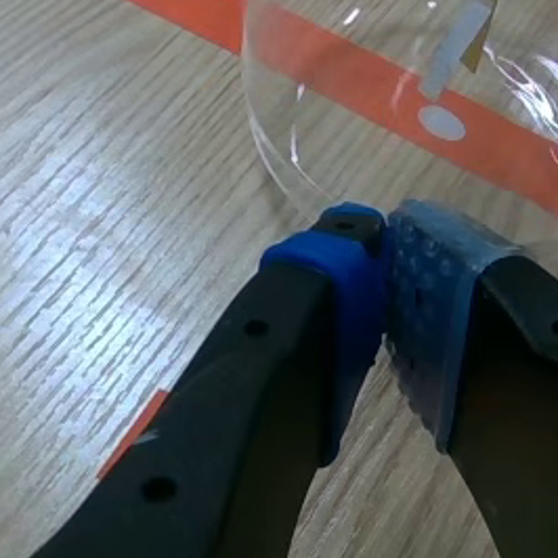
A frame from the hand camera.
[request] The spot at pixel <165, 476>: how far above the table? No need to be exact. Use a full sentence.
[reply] Relative to the table, the height of the spot at pixel <165, 476> is 7 cm.
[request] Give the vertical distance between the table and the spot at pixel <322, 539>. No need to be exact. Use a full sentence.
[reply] Relative to the table, the height of the spot at pixel <322, 539> is 0 cm.
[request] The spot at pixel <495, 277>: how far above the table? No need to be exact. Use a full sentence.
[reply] The spot at pixel <495, 277> is 5 cm above the table.
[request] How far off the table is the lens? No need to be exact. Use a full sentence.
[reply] The camera is 15 cm above the table.
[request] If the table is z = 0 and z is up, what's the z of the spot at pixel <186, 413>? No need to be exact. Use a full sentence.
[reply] The spot at pixel <186, 413> is 6 cm above the table.
